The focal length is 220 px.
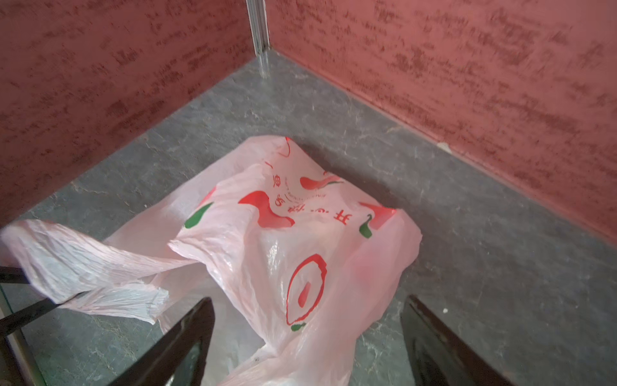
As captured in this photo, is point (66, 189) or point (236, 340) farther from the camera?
point (66, 189)

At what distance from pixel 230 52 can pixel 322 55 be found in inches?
10.39

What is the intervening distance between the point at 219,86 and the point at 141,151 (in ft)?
0.770

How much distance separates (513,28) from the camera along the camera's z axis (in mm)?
312

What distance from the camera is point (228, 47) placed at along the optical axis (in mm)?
603

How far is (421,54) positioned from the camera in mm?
410

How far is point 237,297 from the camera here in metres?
0.167

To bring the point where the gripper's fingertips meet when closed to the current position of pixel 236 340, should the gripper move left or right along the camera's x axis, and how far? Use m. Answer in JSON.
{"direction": "left", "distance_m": 0.097}

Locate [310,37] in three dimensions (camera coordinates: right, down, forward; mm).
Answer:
(15, -357, 554)

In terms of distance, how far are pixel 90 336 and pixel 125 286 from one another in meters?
0.215

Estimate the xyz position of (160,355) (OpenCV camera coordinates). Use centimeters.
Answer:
(-4.3, 4.7, 6.5)

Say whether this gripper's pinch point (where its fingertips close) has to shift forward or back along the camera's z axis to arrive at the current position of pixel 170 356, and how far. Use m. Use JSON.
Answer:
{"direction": "back", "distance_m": 0.027}

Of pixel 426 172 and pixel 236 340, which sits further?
pixel 426 172

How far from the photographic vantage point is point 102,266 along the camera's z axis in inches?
6.08

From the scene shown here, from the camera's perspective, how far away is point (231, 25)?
1.889ft

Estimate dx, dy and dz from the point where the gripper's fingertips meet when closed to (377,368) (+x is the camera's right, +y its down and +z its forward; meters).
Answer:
(0.101, 0.184, 0.207)

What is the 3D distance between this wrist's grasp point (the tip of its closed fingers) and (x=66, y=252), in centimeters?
17.1

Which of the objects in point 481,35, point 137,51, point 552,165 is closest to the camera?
point 481,35

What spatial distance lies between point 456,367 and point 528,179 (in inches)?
21.67

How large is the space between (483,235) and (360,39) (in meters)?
0.439

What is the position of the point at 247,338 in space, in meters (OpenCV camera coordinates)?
(-0.083, 0.206, 0.315)

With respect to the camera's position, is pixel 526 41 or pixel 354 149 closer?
pixel 526 41

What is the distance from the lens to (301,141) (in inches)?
18.98

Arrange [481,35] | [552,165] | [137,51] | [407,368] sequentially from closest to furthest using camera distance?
[407,368] → [481,35] → [552,165] → [137,51]

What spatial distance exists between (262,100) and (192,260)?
0.439m

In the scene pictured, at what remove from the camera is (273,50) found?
2.081ft

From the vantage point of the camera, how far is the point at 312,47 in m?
0.570
